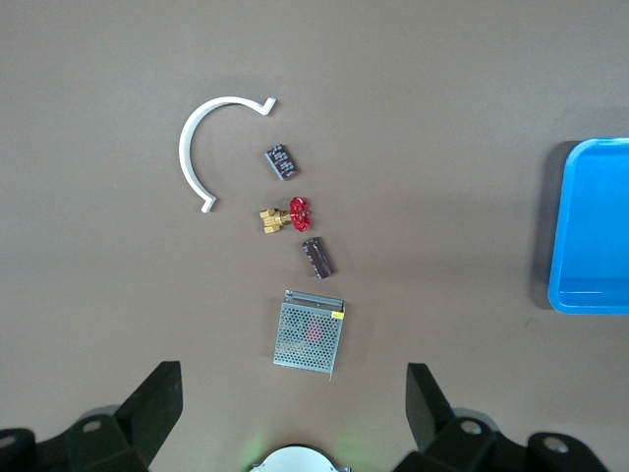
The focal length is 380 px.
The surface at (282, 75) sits 55.4 centimeters from the camera.
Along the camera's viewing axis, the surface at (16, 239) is 63.1 centimeters out.
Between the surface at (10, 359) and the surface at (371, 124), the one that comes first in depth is the surface at (371, 124).
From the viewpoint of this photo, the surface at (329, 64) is 54.7 centimeters away.
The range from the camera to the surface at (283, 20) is 53.7 centimeters.
